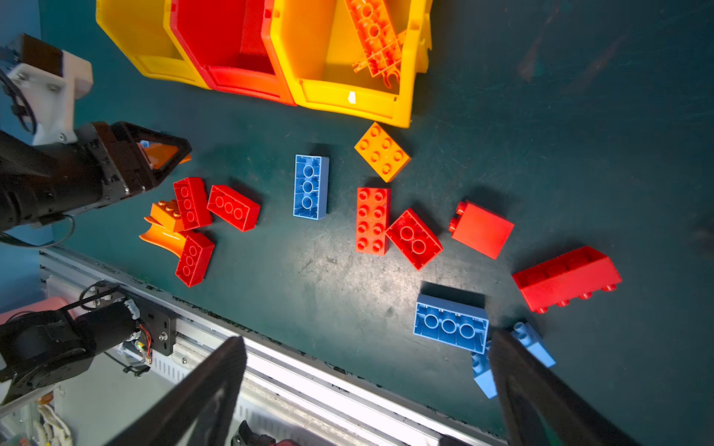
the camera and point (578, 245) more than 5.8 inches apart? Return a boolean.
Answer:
true
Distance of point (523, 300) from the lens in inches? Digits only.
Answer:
9.1
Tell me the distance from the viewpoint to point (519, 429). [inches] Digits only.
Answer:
3.1
